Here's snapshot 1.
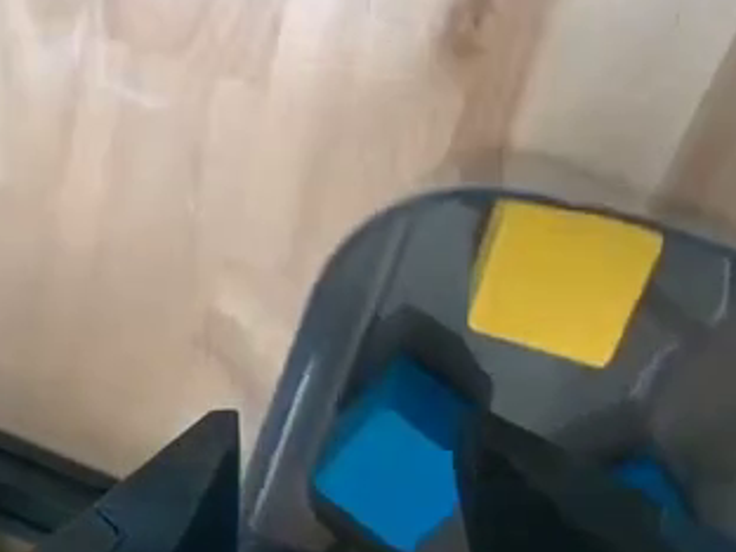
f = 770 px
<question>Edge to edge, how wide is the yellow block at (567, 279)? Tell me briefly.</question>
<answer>Somewhere near 32 millimeters.</answer>
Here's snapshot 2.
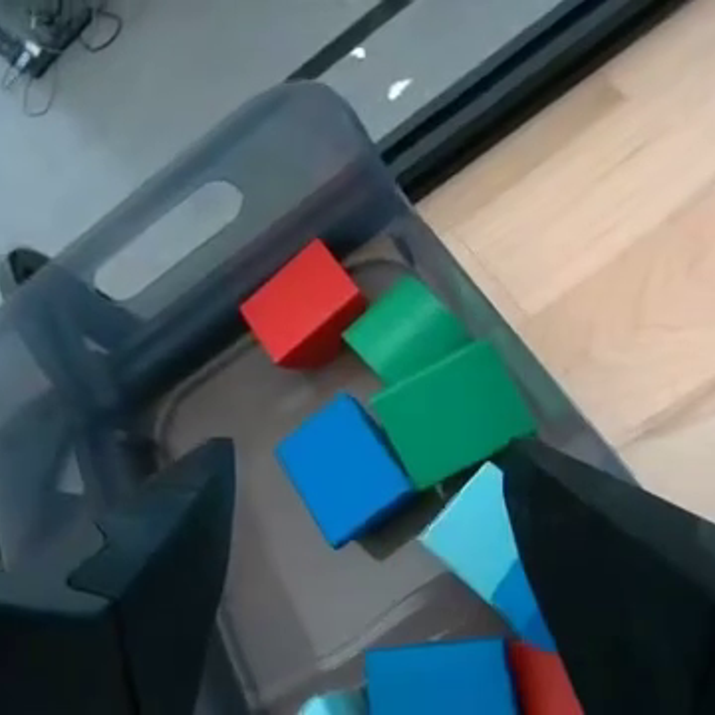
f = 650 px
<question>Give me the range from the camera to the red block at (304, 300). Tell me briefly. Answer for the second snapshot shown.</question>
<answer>It's about 224 millimeters away.</answer>
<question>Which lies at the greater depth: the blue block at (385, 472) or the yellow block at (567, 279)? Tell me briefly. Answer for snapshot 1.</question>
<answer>The blue block is the more distant one.</answer>
